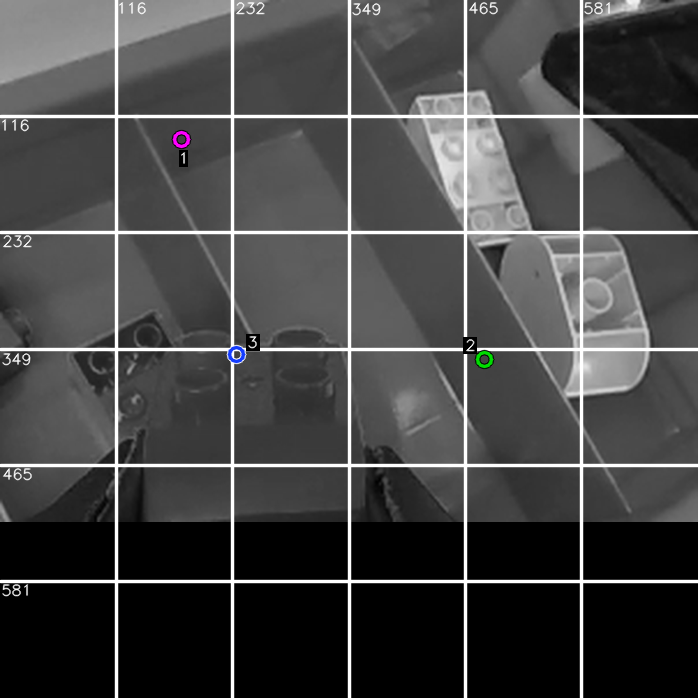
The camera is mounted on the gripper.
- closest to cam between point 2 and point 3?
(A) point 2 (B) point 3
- B
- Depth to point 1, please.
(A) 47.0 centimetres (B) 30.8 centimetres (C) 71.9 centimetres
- B
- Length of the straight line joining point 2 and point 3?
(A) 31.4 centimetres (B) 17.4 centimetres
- B
